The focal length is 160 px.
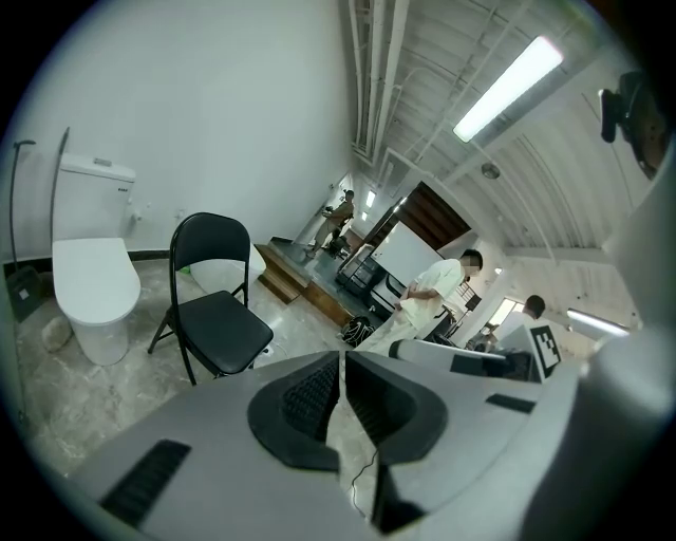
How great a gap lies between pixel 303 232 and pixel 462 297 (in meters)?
3.977

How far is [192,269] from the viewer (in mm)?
1104

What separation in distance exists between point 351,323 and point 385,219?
2.991m

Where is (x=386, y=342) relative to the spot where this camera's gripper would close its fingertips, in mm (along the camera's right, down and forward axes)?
(419, 609, 1310)

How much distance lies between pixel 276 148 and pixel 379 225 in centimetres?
330.8

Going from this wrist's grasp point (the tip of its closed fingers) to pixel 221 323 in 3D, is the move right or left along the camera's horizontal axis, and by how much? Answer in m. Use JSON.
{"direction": "left", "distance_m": 0.561}

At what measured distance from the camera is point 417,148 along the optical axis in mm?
1945

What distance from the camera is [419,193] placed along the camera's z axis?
2691 mm

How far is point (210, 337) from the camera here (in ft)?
1.723

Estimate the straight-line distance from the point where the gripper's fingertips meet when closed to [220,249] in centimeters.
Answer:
74.6

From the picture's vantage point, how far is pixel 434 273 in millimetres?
1380

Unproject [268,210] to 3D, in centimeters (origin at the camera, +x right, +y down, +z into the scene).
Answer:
(-99.3, -86.2, 200.4)

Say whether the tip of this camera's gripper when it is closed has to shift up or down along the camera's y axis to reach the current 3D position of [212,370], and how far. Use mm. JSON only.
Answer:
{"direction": "down", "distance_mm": 317}

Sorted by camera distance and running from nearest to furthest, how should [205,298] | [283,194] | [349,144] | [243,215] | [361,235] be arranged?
1. [205,298]
2. [243,215]
3. [283,194]
4. [349,144]
5. [361,235]

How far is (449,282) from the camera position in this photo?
1281mm

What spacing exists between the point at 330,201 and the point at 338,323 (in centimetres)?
281.0

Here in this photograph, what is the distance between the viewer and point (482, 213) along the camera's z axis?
77.74 inches

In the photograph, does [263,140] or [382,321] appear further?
[382,321]

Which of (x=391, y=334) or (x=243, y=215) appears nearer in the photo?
(x=391, y=334)

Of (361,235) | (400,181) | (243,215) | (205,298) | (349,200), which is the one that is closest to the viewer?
(205,298)

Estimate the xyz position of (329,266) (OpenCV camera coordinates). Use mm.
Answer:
(-320, -174, 4205)

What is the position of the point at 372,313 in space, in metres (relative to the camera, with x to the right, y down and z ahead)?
(0.618, 0.793, 3.082)

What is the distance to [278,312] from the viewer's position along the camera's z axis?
5.538ft

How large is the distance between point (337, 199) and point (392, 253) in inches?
86.82

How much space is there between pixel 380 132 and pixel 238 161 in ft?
6.228

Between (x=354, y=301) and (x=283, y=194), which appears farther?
(x=354, y=301)

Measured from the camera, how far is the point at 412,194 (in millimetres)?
2812
